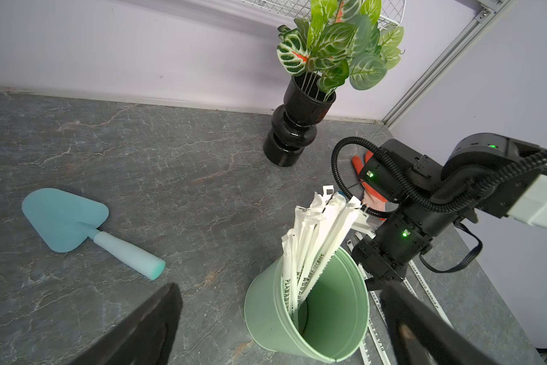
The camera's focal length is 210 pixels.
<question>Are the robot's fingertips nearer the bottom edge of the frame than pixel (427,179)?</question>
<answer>yes</answer>
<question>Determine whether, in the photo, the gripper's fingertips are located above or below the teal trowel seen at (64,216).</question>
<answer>below</answer>
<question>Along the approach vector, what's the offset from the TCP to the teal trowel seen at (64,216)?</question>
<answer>about 177 mm</answer>
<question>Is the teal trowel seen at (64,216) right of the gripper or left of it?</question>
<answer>left</answer>
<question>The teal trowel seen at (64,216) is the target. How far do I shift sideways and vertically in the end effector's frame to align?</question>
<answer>left: 300 mm, then down: 93 mm</answer>
